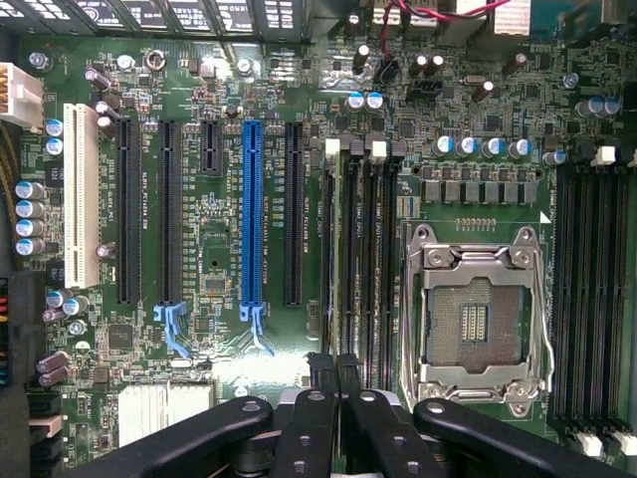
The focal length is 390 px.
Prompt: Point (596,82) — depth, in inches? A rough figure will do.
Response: 8 in from the camera.

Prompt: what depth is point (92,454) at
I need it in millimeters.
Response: 200 mm or so.

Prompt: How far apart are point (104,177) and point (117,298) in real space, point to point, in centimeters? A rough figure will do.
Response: 6 cm

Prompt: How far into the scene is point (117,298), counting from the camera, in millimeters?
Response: Estimated at 190 mm.

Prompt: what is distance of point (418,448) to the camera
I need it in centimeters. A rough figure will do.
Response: Around 8 cm.

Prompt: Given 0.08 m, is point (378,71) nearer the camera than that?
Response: no

